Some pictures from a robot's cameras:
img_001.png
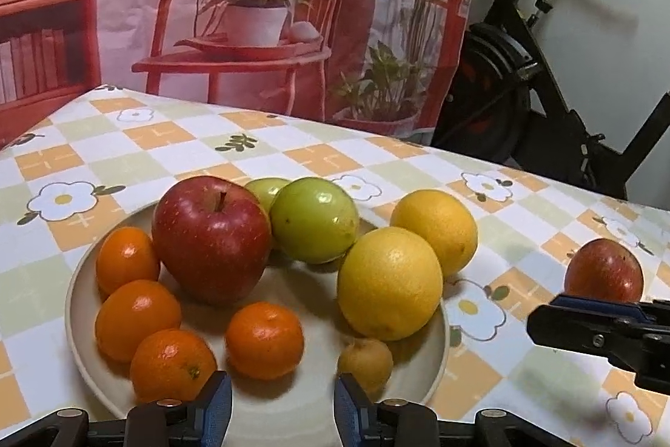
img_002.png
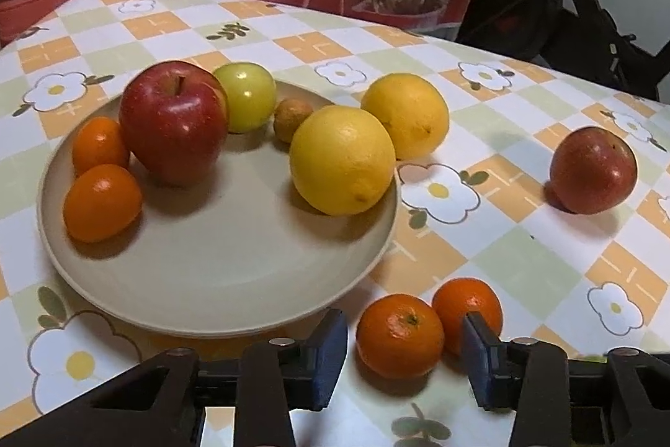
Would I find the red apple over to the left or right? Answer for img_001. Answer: left
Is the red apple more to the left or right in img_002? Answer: left
